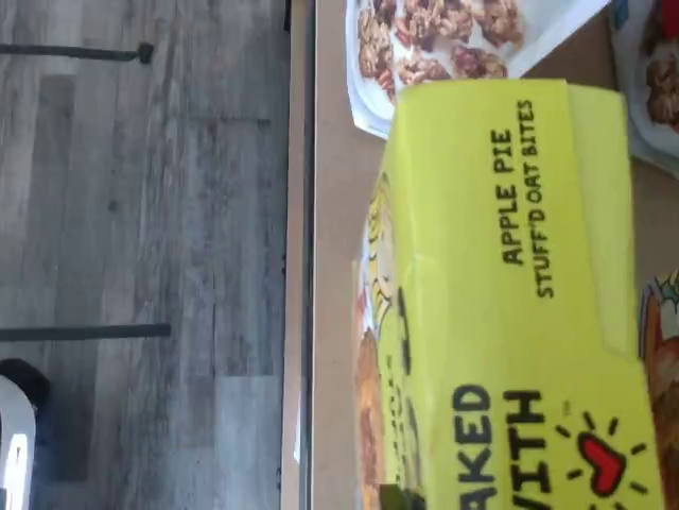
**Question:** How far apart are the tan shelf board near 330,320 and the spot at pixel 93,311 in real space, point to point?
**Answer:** approx. 79.9 cm

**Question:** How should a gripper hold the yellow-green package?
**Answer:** Gently, without crushing its sides

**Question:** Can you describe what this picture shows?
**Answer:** A yellow-green box of apple pie oat bites is seen up close above a tan surface with other food packages, beside a grey plank floor.

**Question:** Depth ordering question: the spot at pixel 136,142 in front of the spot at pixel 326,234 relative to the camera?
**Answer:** no

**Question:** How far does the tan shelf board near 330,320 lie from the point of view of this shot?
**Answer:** approx. 27.2 cm

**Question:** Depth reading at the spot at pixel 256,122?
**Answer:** approx. 108.5 cm

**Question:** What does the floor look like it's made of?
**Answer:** Grey wood or wood-look planks

